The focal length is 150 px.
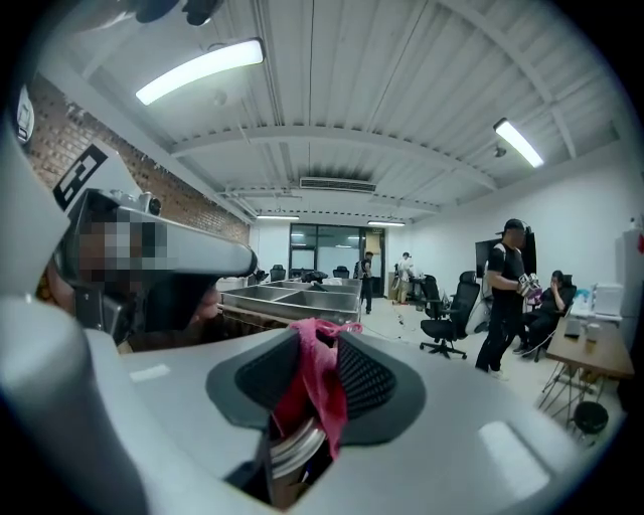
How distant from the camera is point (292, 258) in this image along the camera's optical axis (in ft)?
17.548

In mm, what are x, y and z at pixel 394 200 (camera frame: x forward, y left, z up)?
(3920, -2121, 1348)

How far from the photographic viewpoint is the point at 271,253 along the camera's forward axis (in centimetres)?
531.1

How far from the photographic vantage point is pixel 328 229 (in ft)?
17.672

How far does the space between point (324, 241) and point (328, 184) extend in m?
2.368

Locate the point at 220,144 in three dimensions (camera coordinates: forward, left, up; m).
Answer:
(2.052, 1.728, 1.817)

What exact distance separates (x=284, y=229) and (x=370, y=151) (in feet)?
12.564

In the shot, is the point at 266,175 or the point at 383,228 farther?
the point at 383,228

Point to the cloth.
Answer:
[325,387]

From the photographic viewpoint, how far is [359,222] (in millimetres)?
5113

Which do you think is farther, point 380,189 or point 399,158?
point 380,189

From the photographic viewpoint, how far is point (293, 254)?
5.351m

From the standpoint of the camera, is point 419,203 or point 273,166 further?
point 419,203

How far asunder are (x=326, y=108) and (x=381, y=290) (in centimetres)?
552.6

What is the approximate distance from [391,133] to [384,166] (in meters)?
0.896

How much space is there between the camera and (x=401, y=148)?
2065 mm

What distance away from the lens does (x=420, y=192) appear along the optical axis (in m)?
3.385

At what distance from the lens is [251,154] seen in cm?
266.2
